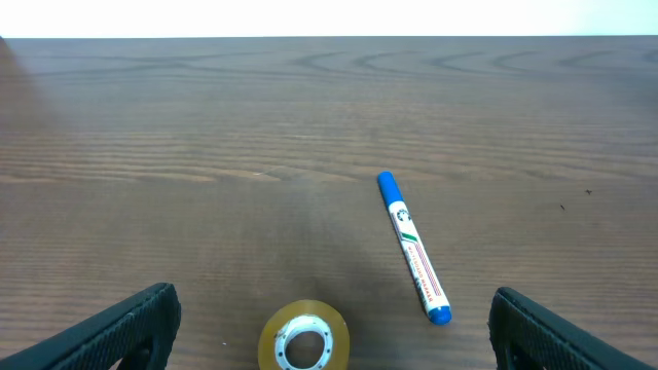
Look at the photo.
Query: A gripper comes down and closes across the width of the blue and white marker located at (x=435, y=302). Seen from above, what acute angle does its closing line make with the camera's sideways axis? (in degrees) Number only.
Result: 9
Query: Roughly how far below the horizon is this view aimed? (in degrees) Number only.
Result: 46
